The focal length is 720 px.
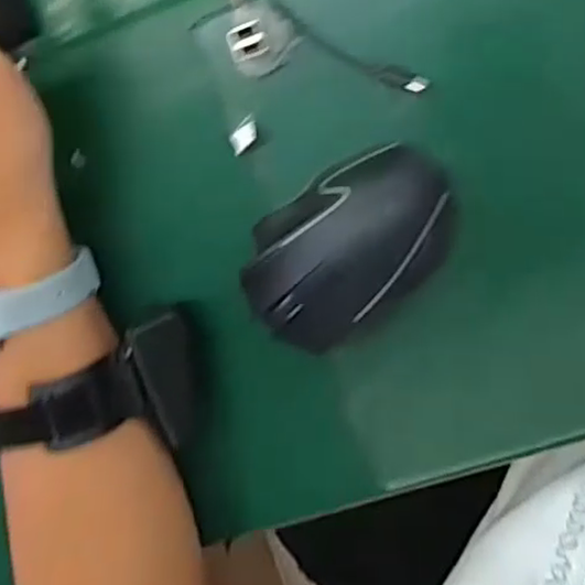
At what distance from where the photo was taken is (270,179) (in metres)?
0.387

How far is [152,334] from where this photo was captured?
404 mm

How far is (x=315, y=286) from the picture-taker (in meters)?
0.362

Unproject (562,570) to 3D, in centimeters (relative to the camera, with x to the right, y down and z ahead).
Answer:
(13.9, 13.4, 40.1)

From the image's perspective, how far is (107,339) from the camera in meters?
0.414

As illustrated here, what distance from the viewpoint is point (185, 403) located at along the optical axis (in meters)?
0.429

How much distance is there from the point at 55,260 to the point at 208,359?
0.321ft

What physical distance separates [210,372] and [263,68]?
171 millimetres

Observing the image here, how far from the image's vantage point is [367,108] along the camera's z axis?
36.4 centimetres

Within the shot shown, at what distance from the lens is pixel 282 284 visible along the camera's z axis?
368mm

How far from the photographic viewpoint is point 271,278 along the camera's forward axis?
1.212ft

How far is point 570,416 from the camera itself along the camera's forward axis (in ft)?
1.722

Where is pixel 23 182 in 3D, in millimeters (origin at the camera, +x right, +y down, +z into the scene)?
(-130, -58, 363)

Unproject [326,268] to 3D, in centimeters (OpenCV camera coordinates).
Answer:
(1.7, -1.5, 35.4)
